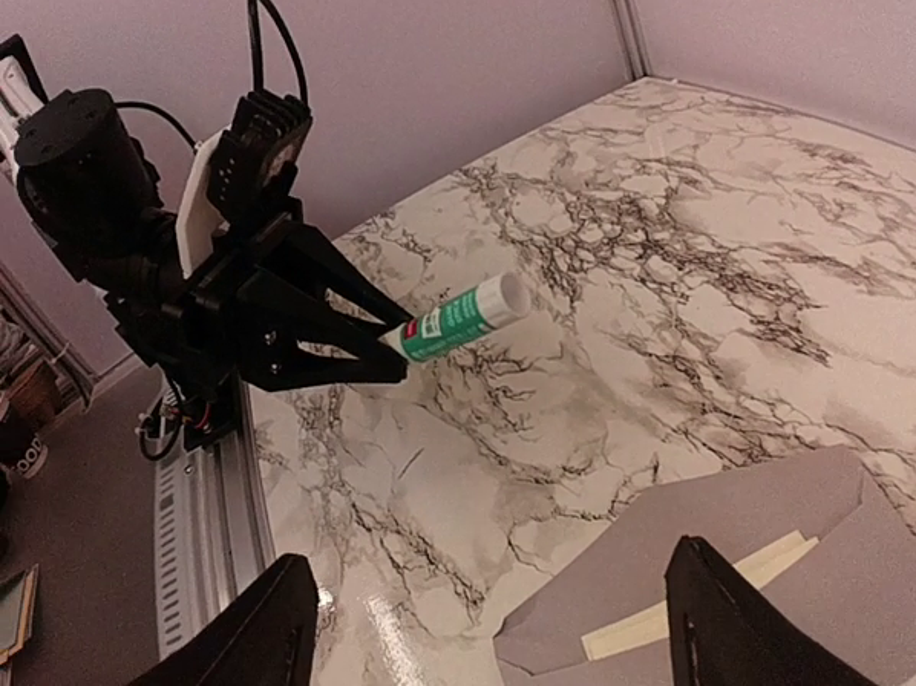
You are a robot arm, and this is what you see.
**To grab the envelope, should the gripper move toward the left or right side of the image?**
right

**If the green-white glue tube were knocked directly away from the envelope, would it slide toward the left or right edge of the picture?**
left

